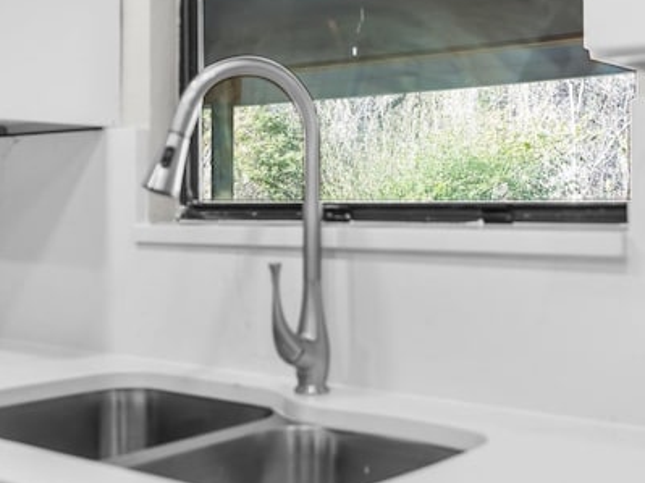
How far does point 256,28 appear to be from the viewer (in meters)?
1.83

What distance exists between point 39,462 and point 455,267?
1.99ft

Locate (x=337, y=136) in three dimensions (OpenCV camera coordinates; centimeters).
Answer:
(2, -17, 171)

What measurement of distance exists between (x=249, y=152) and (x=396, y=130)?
318mm

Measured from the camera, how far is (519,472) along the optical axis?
1.07 metres

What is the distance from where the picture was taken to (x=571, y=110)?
1461 millimetres

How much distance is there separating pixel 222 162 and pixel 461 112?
0.50 m

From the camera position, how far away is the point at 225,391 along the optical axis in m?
1.54

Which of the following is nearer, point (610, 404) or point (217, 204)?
point (610, 404)

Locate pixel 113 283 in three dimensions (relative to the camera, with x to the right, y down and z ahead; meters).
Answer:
(-0.37, 0.07, 1.82)

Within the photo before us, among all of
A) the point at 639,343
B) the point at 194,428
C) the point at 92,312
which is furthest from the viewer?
the point at 92,312

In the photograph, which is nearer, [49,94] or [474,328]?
[474,328]

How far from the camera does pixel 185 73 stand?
1872 millimetres

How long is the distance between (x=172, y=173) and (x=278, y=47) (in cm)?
60

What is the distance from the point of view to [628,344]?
1259mm

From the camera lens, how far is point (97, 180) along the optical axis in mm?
1846

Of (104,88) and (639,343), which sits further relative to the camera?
(104,88)

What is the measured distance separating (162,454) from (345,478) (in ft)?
0.76

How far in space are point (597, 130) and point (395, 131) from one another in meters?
0.33

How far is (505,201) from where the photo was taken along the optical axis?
4.96ft

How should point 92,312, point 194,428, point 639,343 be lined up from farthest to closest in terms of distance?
point 92,312, point 194,428, point 639,343

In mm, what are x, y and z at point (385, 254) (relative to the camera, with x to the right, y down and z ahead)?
(89, 18, 1467)

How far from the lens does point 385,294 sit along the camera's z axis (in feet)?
4.82
